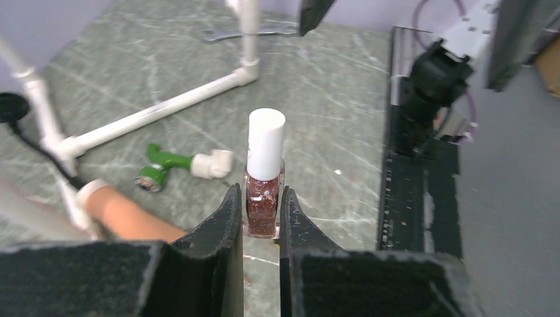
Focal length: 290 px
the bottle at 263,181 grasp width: 18 millimetres.
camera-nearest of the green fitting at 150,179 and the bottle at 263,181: The bottle.
